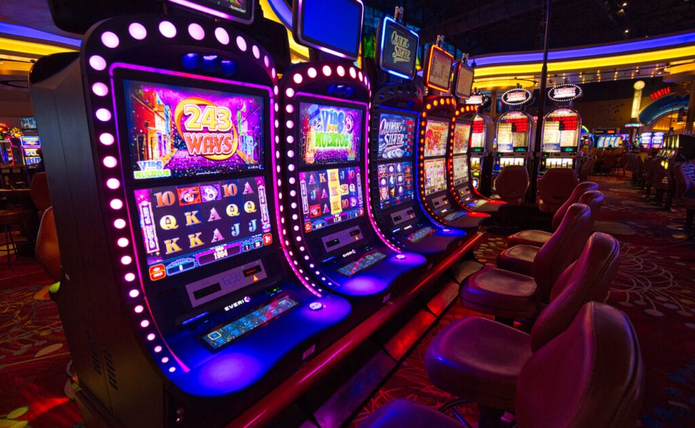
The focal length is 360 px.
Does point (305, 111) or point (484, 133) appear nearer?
point (305, 111)

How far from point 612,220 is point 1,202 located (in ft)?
38.3

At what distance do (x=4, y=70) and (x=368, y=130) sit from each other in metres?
11.0

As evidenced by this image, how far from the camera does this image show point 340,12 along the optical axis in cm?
221

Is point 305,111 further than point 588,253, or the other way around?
point 305,111

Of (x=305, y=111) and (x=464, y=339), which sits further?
(x=305, y=111)

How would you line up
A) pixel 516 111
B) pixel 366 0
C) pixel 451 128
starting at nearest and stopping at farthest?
pixel 451 128
pixel 516 111
pixel 366 0

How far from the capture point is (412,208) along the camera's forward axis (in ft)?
11.1

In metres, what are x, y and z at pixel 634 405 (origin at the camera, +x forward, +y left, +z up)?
(0.53, -0.43, -0.29)

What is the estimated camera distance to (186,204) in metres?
1.48

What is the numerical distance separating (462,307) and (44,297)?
14.0 feet

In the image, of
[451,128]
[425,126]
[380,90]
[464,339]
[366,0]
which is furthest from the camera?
[366,0]

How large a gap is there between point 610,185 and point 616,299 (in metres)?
11.1

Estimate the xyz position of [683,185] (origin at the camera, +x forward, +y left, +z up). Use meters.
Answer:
(5.81, -5.47, 0.46)

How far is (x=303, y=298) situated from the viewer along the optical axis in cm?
175

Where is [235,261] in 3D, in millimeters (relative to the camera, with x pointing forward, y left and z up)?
(1658, 519, -219)

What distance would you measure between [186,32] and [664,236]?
7392 mm

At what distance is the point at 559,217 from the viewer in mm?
2951

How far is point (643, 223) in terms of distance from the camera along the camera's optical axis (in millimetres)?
6637

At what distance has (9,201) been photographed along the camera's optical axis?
666 cm

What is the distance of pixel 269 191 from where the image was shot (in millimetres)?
1836

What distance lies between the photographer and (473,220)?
3.70 m

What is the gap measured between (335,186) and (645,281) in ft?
12.7
